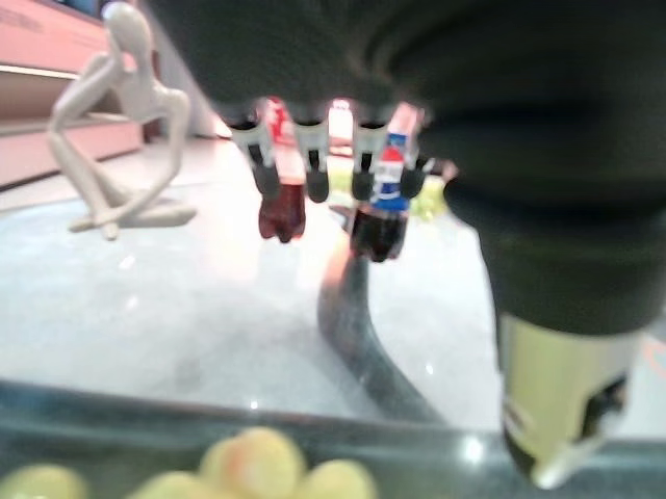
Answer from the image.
Q: Please compute the straight-line distance between the spot at (374, 443) and the spot at (569, 347).
A) 11.1 cm
B) 33.3 cm
C) 57.9 cm
D) 19.2 cm
A: A) 11.1 cm
Q: Depth to the spot at (293, 412), please.
A) 24.3 cm
B) 11.7 cm
C) 16.9 cm
A: C) 16.9 cm
Q: What's the range from the camera to the spot at (511, 162)?
A) 7.5 cm
B) 4.9 cm
A: B) 4.9 cm
Q: How far does the spot at (293, 412) sit from the spot at (511, 162)?
A) 43.7 cm
B) 15.8 cm
C) 72.6 cm
D) 26.3 cm
A: B) 15.8 cm
Q: Would the spot at (539, 448) be farther from the viewpoint than the spot at (41, 476)?
A) No
B) Yes
A: A) No
Q: How much distance separates the camera from the spot at (569, 347)?
A) 6.4 cm
B) 10.1 cm
A: A) 6.4 cm
Q: Tell me if the spot at (374, 443) is nearer to the camera than 7.6 cm.
A) No
B) Yes
A: A) No
